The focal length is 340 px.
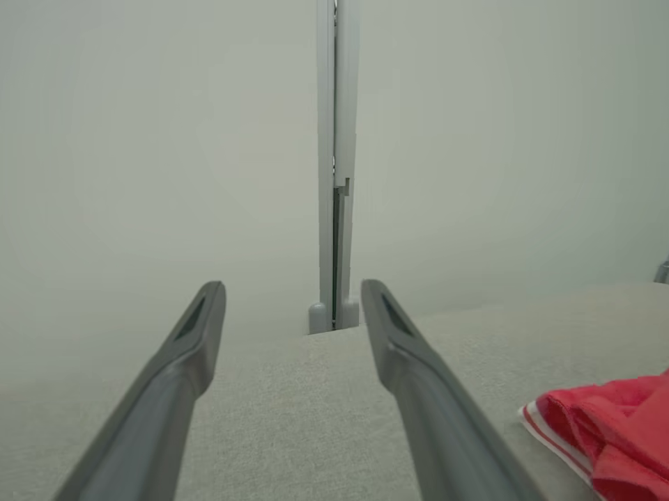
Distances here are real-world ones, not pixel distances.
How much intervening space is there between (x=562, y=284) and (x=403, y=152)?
0.617 meters

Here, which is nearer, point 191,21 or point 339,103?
point 191,21

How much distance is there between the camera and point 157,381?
0.063 meters

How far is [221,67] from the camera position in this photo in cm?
55.4

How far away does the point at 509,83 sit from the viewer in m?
0.730

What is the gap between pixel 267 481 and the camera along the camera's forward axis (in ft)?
0.731

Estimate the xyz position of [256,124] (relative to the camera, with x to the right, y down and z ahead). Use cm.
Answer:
(-13.7, -22.4, 59.9)

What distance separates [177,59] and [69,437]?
541 mm

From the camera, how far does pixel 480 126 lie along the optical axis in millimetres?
740

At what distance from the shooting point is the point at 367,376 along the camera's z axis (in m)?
0.333

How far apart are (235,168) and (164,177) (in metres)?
0.124

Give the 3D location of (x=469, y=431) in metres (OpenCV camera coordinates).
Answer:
(0.025, 0.033, 0.063)

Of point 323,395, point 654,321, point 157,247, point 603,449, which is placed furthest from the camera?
point 157,247

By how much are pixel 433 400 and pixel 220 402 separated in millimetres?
280

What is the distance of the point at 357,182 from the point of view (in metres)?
0.695

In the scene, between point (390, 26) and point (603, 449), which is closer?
point (603, 449)

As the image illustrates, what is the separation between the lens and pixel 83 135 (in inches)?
20.22

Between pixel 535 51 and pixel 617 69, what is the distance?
0.242 m

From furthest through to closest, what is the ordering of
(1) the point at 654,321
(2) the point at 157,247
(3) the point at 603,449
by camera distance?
(2) the point at 157,247 > (1) the point at 654,321 > (3) the point at 603,449

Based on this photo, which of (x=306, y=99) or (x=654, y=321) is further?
(x=306, y=99)

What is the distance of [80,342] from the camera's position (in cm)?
60.5

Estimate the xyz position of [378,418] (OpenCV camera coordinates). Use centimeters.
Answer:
(3.6, 14.0, 28.0)
